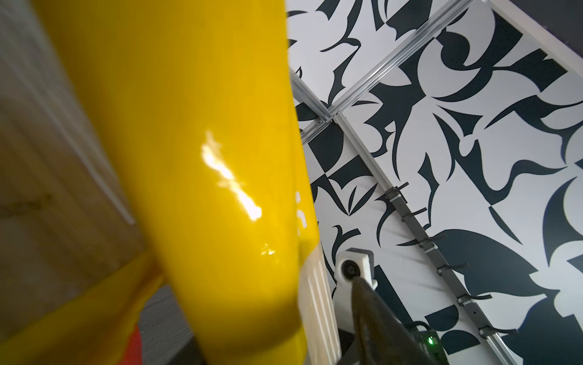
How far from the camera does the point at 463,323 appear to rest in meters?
0.55

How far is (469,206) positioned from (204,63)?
70.9cm

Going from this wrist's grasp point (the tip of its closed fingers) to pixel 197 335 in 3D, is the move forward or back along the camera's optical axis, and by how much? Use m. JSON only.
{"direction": "back", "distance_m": 0.038}

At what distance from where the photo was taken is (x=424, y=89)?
610 mm

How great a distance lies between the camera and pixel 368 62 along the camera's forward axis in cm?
61.2

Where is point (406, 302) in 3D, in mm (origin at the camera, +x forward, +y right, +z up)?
(611, 329, -356)

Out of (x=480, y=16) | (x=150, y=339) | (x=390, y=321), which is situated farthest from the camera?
(x=480, y=16)

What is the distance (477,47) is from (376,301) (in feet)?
2.52

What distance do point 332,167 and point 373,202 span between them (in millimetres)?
176

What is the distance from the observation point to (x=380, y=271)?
2.124 ft

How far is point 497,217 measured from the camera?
52.4 centimetres

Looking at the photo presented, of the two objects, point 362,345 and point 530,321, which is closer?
point 362,345

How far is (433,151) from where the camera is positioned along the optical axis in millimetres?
592

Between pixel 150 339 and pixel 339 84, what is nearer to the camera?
pixel 150 339

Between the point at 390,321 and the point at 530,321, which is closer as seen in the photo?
the point at 390,321

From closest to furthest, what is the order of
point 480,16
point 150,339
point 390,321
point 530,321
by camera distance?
point 390,321, point 150,339, point 530,321, point 480,16

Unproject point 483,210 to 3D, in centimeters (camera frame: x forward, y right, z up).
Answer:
(53.6, 49.3, -8.5)

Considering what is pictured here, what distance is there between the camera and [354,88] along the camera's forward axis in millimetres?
674

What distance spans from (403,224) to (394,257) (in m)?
0.10

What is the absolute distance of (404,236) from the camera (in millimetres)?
620

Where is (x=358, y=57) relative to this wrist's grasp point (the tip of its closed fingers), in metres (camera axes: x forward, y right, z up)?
(0.475, 0.171, 0.361)

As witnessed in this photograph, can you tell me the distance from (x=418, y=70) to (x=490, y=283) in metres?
0.58

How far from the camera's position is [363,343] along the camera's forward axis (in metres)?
0.08

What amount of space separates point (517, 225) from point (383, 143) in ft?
1.23

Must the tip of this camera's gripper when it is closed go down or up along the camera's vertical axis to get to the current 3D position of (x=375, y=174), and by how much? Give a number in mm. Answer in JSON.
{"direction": "up", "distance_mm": 54}

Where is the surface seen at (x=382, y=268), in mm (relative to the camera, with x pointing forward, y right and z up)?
(645, 271, -276)

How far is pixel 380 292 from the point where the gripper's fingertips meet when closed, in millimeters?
677
